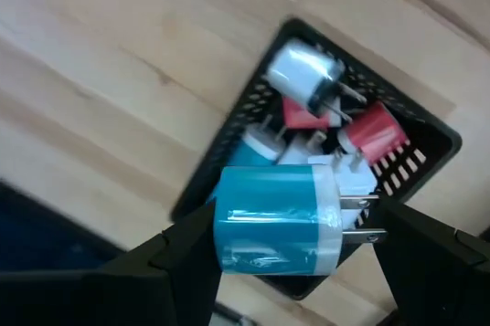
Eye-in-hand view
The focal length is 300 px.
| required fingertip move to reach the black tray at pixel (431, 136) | 75 mm right, 10 mm up, 64 mm forward |
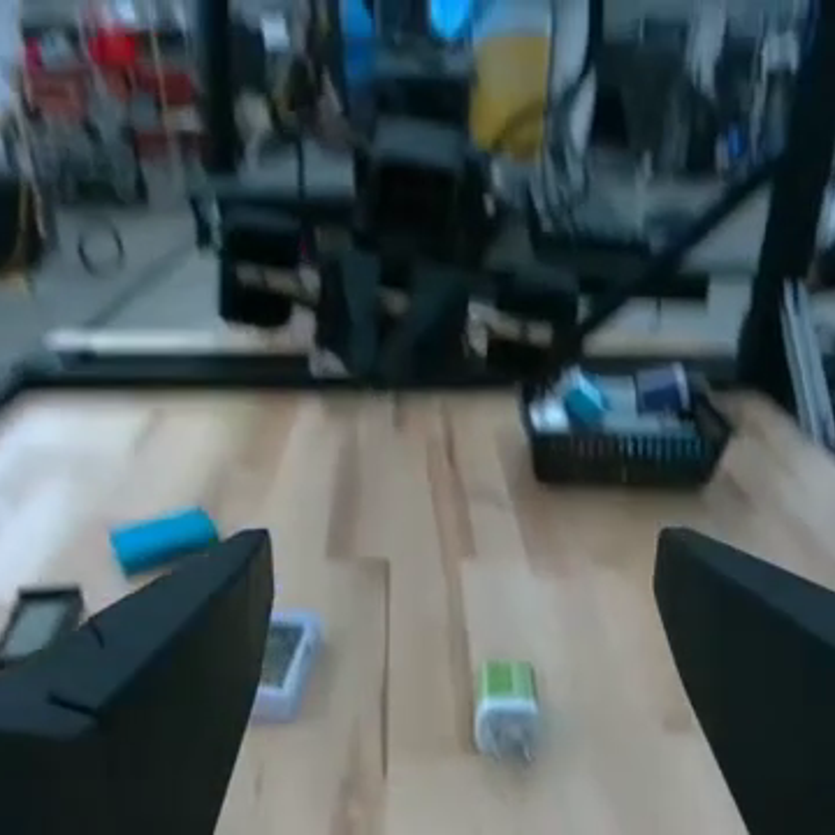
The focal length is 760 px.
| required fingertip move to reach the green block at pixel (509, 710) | 37 mm right, 174 mm down, 170 mm forward |
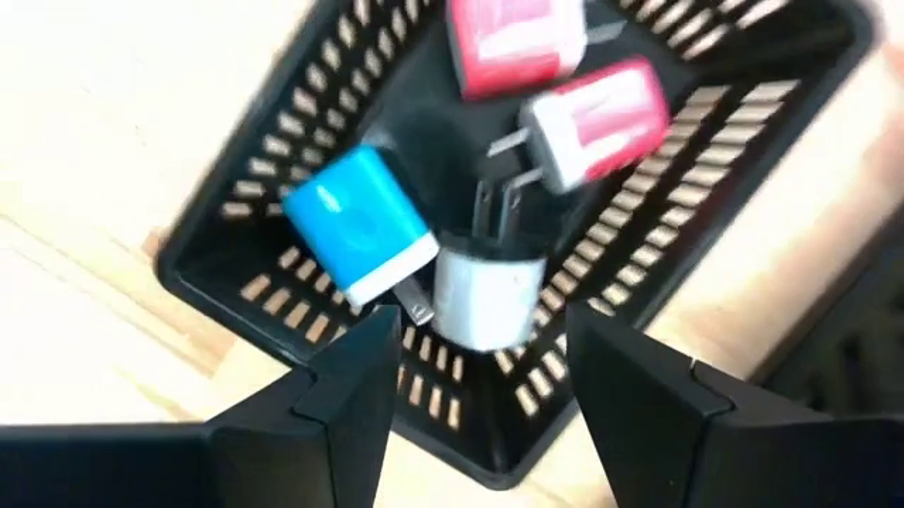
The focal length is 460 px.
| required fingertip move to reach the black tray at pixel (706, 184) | 61 mm right, 28 mm up, 31 mm forward |
